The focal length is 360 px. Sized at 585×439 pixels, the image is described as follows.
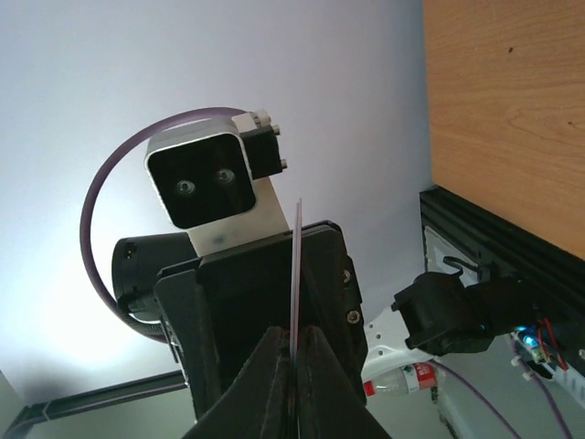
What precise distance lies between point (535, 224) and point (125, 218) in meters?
0.632

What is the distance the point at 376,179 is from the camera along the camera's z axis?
2.234 ft

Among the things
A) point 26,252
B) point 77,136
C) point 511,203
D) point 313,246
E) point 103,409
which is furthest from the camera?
point 103,409

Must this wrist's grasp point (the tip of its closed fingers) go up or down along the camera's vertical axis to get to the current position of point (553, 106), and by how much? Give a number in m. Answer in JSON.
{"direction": "up", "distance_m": 0.135}

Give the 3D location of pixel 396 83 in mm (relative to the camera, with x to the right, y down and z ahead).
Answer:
(182, -235, 624)

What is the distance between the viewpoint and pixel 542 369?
428mm

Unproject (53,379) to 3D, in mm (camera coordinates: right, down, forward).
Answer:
(-506, 342, 749)

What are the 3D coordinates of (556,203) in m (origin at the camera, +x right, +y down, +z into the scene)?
(0.260, -0.014, 0.348)

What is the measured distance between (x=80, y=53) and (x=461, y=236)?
67.0 cm

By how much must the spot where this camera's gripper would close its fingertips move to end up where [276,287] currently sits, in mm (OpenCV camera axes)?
(-9, 1, 74)

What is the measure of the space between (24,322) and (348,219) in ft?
2.203

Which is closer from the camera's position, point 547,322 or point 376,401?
point 547,322

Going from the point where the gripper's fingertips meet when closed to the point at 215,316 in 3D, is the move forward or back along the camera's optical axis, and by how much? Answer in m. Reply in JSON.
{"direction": "forward", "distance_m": 0.070}

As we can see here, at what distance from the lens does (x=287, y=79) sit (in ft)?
1.997

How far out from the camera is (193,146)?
15.1 centimetres

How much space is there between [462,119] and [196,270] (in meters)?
0.448

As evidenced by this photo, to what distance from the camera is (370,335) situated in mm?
424

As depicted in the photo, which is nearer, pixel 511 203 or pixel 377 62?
pixel 511 203

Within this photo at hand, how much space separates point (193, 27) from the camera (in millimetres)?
571

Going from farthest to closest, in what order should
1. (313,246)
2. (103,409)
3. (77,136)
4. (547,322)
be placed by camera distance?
(103,409) > (77,136) > (547,322) > (313,246)

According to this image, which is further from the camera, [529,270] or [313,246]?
[529,270]

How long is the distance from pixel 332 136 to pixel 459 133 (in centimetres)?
22.2

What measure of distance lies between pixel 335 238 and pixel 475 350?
0.329 m

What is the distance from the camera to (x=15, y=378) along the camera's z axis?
2.418 feet

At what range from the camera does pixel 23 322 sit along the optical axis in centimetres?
69.8

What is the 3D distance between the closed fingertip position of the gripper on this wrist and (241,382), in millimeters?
35

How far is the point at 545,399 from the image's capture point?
43.9 cm
